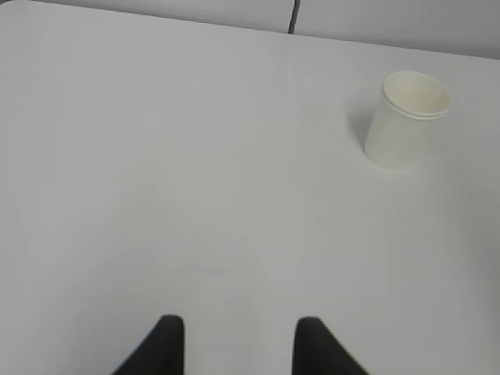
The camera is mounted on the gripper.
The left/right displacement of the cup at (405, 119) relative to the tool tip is 16 centimeters right.
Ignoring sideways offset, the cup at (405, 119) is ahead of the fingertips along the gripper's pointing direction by 36 centimeters.
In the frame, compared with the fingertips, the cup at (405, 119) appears higher.
